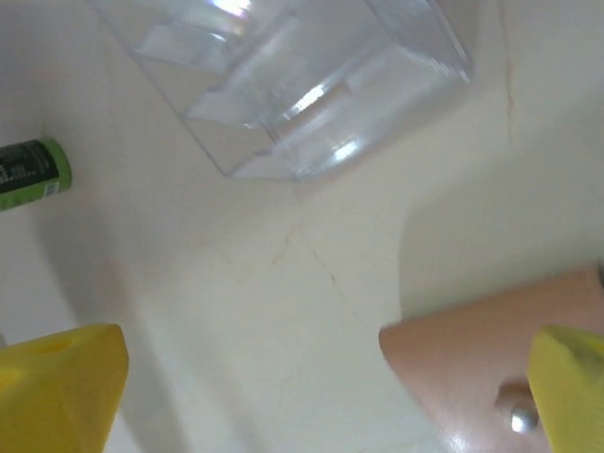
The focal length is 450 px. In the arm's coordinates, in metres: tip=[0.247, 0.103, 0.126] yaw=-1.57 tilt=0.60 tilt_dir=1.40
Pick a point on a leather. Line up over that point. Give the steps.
Leather: at (458, 359)
Going straight down, the gripper lands at: (483, 187)
Gap right in the image: about 0.004 m
Gap up in the image: about -0.076 m
Image right, in the arm's axes = (cos(yaw), sin(yaw)) = (cos(-1.57), sin(-1.57)) = (0.001, -1.000)
Image up, in the arm's axes = (-sin(yaw), cos(yaw)) = (1.000, 0.001)
Move = gap right * image right + gap up * image up = 0.004 * (0.001, -1.000) + (-0.076) * (1.000, 0.001) = (-0.076, -0.004) m
Goal = tip + move = (0.247, 0.103) + (-0.076, -0.004) = (0.171, 0.099) m
Distance to move = sqrt((-0.076)^2 + (-0.004)^2) = 0.076 m
Already lined up (within 0.02 m)? 0.076 >= 0.02, so no
